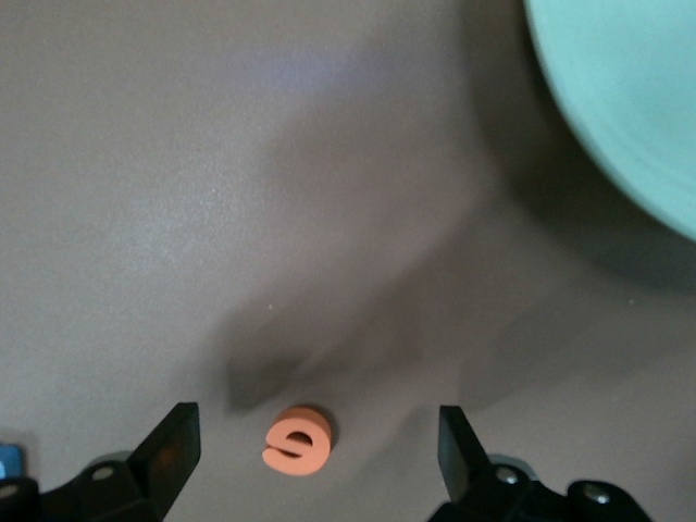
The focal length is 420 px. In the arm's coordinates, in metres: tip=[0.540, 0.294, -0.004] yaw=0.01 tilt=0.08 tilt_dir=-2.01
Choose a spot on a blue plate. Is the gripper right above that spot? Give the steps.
Blue plate: pixel (617, 59)
Going straight down, the gripper lands at: (322, 415)
Error right in the image ~ 0.095 m
Error up in the image ~ 0.126 m
Image right, in the arm's axes = (cos(yaw), sin(yaw)) = (cos(0.01), sin(0.01)) = (1.000, 0.010)
Image up, in the arm's axes = (-sin(yaw), cos(yaw)) = (-0.010, 1.000)
Move = error right * image right + error up * image up = 0.095 * (1.000, 0.010) + 0.126 * (-0.010, 1.000) = (0.094, 0.127) m
New position = tip + move = (0.540, 0.294) + (0.094, 0.127) = (0.634, 0.421) m
Length of the move = sqrt(0.094**2 + 0.127**2) = 0.158 m
Lined up (within 0.02 m)? 0.158 >= 0.02, so no
